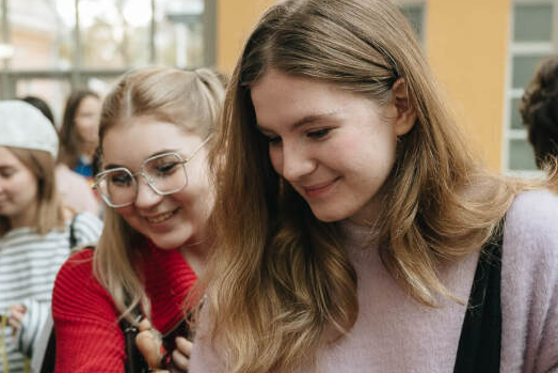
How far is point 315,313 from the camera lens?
6.13ft

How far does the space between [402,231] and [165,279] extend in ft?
2.70

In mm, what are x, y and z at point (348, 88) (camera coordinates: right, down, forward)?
(152, -215, 1809)

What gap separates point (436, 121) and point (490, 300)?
43 cm

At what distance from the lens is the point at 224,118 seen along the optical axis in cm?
203

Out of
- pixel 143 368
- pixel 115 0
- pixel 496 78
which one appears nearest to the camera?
pixel 143 368

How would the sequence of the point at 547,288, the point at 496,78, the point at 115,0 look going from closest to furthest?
the point at 547,288, the point at 496,78, the point at 115,0

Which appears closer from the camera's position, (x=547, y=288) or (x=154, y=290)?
(x=547, y=288)

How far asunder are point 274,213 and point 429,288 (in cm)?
45

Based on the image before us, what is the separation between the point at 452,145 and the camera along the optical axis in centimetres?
191

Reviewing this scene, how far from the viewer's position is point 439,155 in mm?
1881

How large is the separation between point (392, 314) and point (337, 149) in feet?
1.29

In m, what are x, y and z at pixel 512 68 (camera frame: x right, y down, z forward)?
(3.24, -1.62, 11.59)

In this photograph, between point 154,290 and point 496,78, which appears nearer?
point 154,290

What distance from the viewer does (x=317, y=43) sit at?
5.87ft

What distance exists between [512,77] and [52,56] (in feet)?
26.9

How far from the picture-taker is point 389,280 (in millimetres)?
1860

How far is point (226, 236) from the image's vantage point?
6.65 ft

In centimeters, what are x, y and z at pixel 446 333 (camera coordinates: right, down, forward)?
(37, 32, 176)

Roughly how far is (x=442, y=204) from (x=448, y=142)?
0.16 meters

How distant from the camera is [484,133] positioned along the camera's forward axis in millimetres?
11331

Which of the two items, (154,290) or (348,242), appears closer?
(348,242)

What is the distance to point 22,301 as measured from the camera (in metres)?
3.46
